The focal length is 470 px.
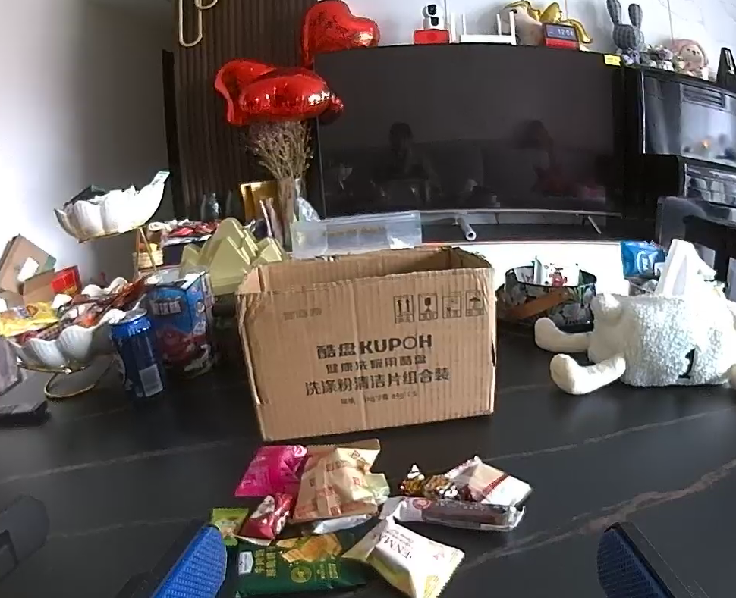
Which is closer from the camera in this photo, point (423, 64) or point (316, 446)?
point (316, 446)

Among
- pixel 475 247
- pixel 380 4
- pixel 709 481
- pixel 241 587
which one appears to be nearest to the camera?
pixel 241 587

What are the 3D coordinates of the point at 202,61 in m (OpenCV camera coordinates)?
(-0.755, -1.101, 1.836)

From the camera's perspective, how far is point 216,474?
0.399 meters

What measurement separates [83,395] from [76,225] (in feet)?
0.861

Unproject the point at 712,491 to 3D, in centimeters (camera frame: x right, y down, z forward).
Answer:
(29.3, 15.1, 29.2)

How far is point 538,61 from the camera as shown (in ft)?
5.304

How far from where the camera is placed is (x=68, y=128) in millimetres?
2506

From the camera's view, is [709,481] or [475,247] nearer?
[709,481]

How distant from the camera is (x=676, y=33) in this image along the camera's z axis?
156.9cm

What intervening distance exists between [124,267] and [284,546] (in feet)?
11.014

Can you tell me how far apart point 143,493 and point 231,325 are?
0.927 feet

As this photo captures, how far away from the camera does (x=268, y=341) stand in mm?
408

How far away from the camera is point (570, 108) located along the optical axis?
1.673 m

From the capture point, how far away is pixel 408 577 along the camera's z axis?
0.253 meters

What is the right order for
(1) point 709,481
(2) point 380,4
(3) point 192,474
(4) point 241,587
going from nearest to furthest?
(4) point 241,587, (1) point 709,481, (3) point 192,474, (2) point 380,4

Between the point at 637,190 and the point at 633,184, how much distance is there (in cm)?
3.9

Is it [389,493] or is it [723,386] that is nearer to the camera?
[389,493]

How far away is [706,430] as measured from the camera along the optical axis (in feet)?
1.239

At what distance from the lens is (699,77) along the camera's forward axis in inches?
56.04

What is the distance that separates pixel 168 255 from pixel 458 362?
5.130 feet

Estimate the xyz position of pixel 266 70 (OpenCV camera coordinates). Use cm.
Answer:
(-41.3, -92.9, 168.8)

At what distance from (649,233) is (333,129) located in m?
1.286
